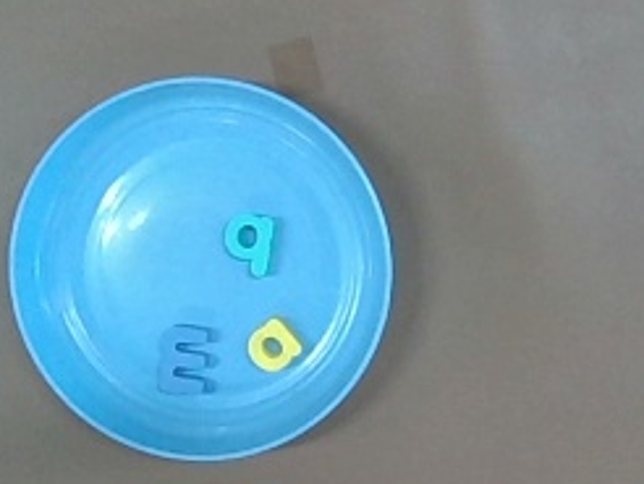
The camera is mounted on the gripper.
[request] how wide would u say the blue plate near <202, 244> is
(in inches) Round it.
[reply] 8 inches
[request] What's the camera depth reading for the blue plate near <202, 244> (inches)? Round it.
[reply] 21 inches
